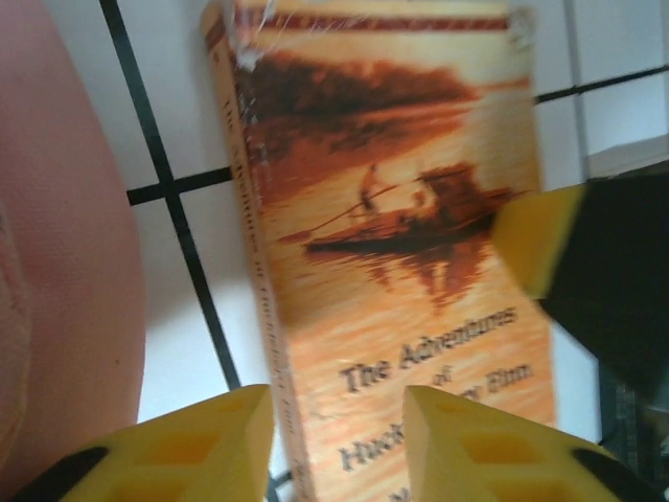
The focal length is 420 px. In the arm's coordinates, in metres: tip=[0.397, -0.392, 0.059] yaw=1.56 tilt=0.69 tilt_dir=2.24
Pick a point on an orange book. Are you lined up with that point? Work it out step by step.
Orange book: pixel (377, 117)
Where the gripper would land, going straight down: (291, 374)
Offset right in the image ≈ 0.025 m
Offset up in the image ≈ 0.071 m
Image right, in the arm's axes = (cos(yaw), sin(yaw)) = (cos(1.56), sin(1.56)) = (0.011, 1.000)
Image up, in the arm's axes = (-sin(yaw), cos(yaw)) = (-1.000, 0.011)
Move = offset right × image right + offset up × image up = 0.025 × (0.011, 1.000) + 0.071 × (-1.000, 0.011) = (-0.071, 0.026) m
Goal = tip + move = (0.397, -0.392) + (-0.071, 0.026) = (0.326, -0.366) m
Distance to move = √((-0.071)² + 0.026²) = 0.076 m
Lined up (within 0.02 m)? 0.076 ≥ 0.02, so no
